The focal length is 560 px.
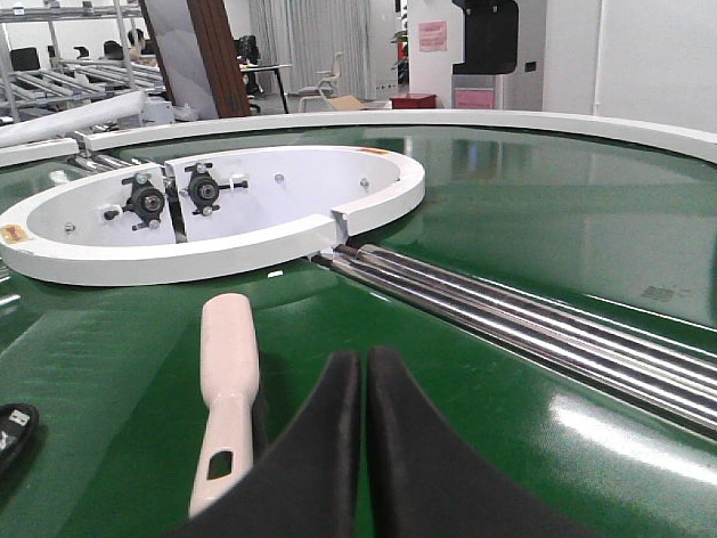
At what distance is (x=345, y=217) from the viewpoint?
2.296 ft

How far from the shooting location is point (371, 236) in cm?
74.8

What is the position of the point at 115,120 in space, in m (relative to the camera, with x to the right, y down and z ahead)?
(-0.794, -0.488, 1.848)

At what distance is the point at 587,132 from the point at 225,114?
128.4 centimetres

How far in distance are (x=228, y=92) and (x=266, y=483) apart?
209.2 centimetres

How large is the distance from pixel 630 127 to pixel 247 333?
3.378 feet

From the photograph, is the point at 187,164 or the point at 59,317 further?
the point at 187,164

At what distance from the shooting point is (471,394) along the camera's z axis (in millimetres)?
412

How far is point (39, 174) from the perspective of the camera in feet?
4.103

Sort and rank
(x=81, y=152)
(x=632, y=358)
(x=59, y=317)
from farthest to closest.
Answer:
(x=81, y=152)
(x=59, y=317)
(x=632, y=358)

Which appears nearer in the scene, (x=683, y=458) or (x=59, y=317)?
(x=683, y=458)

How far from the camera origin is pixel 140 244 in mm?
1045

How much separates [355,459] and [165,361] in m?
0.417

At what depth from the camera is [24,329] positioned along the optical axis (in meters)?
0.556

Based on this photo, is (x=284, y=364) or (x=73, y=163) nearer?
(x=284, y=364)

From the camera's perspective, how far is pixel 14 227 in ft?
2.432

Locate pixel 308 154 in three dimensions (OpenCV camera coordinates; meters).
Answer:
(-0.100, -0.231, 1.130)

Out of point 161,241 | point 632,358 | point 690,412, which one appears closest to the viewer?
point 690,412

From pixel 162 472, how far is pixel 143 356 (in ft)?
0.512

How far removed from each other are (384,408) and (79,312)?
1.863 ft

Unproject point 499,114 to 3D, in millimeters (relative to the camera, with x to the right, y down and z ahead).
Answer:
(359, -393, 1425)

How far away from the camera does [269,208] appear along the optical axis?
1162 millimetres

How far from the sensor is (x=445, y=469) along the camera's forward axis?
7.5cm
